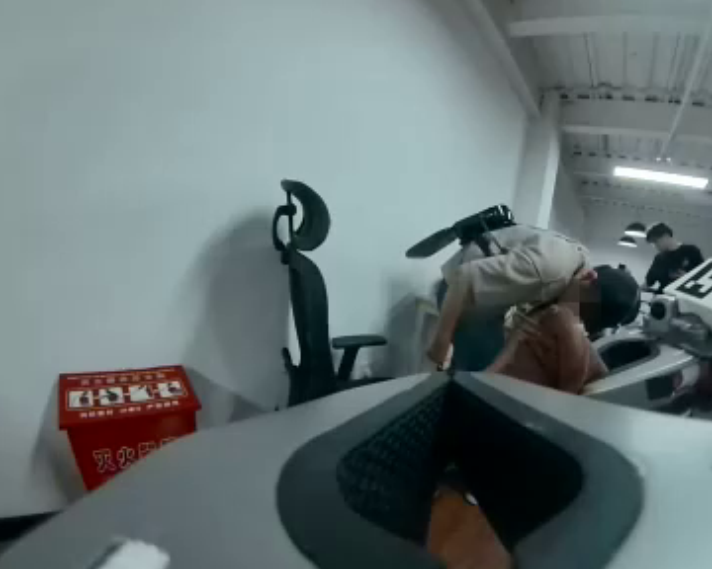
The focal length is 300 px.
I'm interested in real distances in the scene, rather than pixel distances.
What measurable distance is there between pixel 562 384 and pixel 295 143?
957mm

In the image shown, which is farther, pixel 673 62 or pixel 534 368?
pixel 673 62

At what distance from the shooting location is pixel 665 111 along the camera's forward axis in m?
1.267

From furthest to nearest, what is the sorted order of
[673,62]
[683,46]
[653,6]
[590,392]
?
[673,62], [683,46], [653,6], [590,392]

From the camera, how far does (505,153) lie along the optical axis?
1.769 metres

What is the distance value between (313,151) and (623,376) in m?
1.001

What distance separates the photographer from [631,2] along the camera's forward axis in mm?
675

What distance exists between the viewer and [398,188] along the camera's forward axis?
1.225 meters

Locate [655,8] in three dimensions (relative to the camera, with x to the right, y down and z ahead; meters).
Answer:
(1.397, -1.413, 0.589)

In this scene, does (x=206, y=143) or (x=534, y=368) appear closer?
(x=534, y=368)

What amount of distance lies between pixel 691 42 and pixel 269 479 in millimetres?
2559

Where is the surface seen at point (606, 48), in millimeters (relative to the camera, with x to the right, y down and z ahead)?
(1594, -1632, 1148)

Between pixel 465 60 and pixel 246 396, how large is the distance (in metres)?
1.860

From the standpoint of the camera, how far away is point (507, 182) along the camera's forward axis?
1883 mm

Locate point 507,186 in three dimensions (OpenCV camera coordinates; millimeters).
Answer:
(1066, -706, 1879)

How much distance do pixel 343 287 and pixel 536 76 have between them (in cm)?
222.4

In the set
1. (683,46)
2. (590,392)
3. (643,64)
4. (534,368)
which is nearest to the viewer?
(590,392)

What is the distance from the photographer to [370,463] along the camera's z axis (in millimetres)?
76

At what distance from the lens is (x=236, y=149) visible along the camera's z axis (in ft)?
2.667

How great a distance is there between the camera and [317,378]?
0.857 meters

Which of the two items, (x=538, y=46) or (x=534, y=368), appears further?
(x=538, y=46)

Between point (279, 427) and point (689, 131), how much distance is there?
9.879ft

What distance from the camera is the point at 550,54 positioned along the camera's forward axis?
4.840 ft
